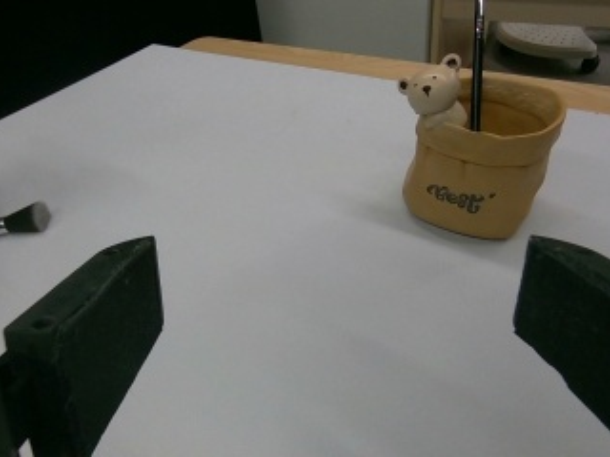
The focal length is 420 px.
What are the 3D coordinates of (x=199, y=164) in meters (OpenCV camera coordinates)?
(-0.096, -0.058, 0.374)

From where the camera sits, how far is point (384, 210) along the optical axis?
29.6 centimetres

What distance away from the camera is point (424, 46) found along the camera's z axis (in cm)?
146.4

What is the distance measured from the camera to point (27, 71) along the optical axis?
1.13m

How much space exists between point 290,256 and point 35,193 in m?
0.27

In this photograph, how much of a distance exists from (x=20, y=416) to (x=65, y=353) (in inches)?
0.43

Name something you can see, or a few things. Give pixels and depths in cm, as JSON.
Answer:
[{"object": "tan pot", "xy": [481, 162], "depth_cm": 22.3}]

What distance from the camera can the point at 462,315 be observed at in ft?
0.74

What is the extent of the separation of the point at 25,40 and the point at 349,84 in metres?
1.10

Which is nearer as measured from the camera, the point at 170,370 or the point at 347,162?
the point at 170,370

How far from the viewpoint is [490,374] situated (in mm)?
200

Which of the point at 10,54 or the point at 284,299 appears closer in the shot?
the point at 284,299

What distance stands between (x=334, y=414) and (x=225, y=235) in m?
0.15

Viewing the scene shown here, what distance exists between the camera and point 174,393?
215 mm

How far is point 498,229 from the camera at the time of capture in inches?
9.85

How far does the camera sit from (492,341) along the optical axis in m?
0.21

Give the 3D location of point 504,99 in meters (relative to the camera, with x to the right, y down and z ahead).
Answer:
(0.124, -0.080, 0.258)

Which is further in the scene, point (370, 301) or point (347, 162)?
point (347, 162)
